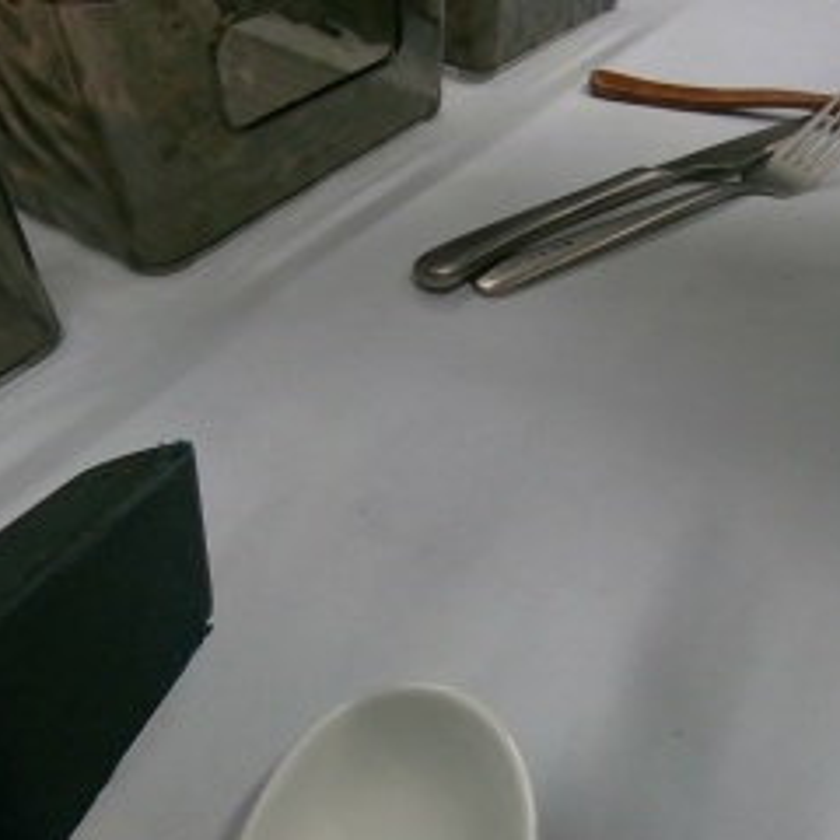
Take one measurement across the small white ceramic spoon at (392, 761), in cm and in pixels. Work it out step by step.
Actual span ≈ 4.0 cm
Edge pixels: (281, 761), (523, 761)
Span in pixels = 523 - 281 = 242 px
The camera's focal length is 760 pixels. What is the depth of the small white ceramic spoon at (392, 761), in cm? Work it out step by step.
Distance = focal length * actual span / span in pixels = 760 * 4.0 / 242 = 12.6 cm
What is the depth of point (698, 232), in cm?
26.6
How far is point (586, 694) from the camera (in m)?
0.147
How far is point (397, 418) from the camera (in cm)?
19.1
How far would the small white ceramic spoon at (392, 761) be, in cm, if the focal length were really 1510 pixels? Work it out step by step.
Distance = focal length * actual span / span in pixels = 1510 * 4.0 / 242 = 25.0 cm
